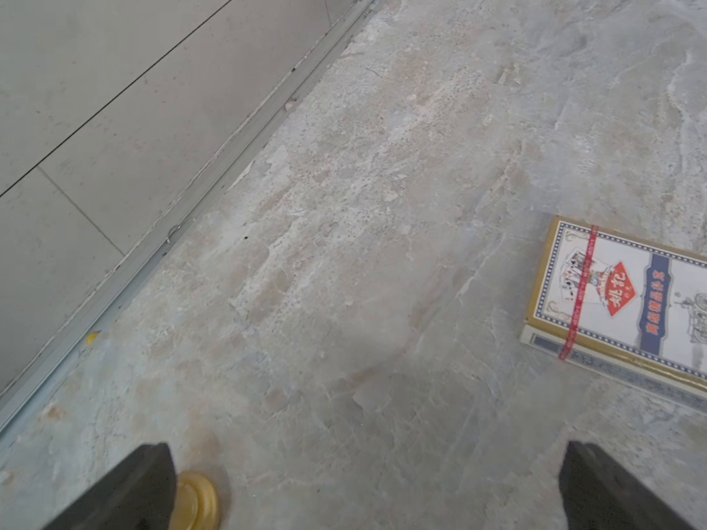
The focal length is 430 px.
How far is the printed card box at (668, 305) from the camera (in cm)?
17.3
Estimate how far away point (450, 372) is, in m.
0.189
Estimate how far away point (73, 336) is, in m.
0.247
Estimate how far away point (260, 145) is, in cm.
30.5
